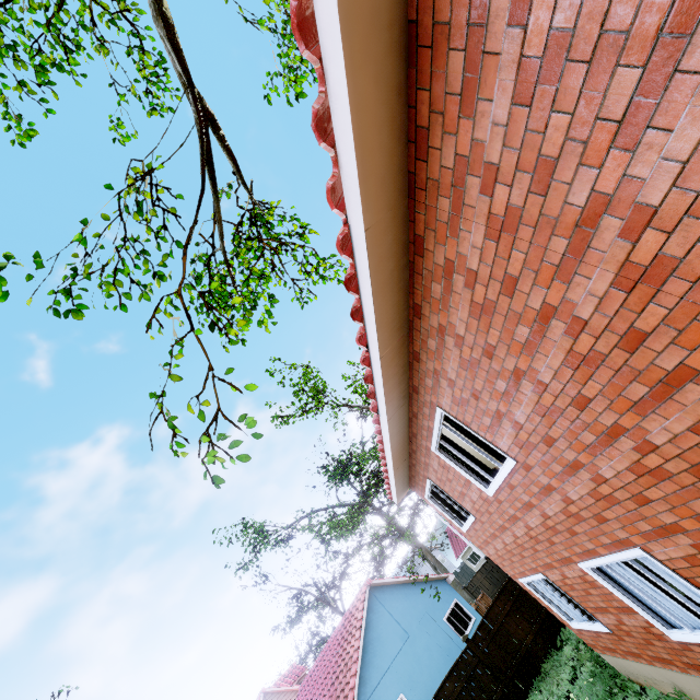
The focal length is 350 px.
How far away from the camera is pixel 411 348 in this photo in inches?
204

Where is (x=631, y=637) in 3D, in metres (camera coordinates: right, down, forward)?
(5.10, 5.20, 6.34)

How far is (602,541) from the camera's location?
16.1 feet

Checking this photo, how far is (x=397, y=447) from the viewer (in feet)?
25.3

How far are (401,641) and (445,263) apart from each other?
21077mm

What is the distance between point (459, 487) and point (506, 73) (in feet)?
24.5

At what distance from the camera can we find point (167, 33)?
4.43 metres

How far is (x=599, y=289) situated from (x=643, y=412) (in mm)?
1276

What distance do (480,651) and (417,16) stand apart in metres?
17.3

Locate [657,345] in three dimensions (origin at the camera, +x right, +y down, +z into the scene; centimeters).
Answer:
(223, -4, 254)

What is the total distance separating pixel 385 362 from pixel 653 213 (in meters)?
3.26

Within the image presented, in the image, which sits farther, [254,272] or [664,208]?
[254,272]

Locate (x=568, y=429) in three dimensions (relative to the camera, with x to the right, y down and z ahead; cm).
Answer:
(240, 87, 385)

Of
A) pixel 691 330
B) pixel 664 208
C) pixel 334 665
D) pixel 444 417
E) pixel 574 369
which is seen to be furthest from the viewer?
pixel 334 665

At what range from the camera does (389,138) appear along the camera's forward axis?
2.75 meters

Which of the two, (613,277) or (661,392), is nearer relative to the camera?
(613,277)

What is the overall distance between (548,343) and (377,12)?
2.85 meters

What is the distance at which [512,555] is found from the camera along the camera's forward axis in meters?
8.20

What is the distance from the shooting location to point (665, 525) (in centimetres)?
374

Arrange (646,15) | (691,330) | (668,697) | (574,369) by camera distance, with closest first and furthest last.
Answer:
(646,15)
(691,330)
(574,369)
(668,697)

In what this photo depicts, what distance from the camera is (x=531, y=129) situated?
7.28 ft

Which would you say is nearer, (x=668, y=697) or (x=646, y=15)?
(x=646, y=15)

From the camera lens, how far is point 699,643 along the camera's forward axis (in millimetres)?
4816
